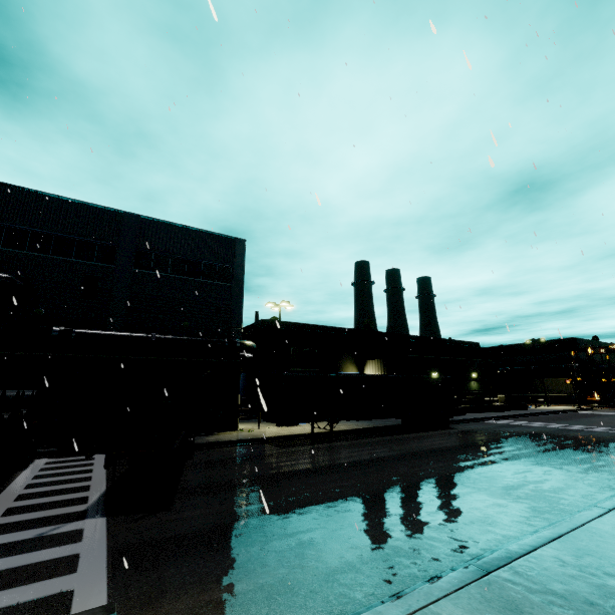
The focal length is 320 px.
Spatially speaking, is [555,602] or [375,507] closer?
[555,602]

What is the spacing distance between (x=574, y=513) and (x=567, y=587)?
4428 mm

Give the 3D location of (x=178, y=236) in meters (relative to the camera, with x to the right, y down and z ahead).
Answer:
(-9.76, -5.36, 24.05)

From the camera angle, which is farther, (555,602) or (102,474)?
(102,474)

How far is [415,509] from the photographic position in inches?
338

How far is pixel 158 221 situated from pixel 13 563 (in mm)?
21441

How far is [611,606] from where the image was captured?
4336 millimetres

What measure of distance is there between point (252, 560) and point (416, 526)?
12.7 ft

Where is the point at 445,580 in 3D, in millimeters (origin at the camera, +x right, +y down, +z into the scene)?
(2079, 4108, 4901)

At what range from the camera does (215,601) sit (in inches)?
194

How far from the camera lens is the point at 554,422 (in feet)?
94.1

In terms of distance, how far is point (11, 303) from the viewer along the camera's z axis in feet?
59.8

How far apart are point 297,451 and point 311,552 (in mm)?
10496

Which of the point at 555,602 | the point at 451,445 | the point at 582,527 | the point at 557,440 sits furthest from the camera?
the point at 557,440

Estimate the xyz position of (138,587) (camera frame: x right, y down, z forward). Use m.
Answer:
(-2.75, 4.56, 5.28)

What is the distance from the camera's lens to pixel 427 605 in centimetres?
437

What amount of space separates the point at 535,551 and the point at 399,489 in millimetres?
4852

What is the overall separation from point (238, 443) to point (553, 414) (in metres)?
37.0

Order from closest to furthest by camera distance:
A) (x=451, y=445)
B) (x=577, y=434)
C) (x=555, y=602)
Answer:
(x=555, y=602) < (x=451, y=445) < (x=577, y=434)

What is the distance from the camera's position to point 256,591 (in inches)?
203

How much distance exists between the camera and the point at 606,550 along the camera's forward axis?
19.1 ft

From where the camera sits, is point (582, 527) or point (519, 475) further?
point (519, 475)

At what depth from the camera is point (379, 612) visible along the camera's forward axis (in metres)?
4.22
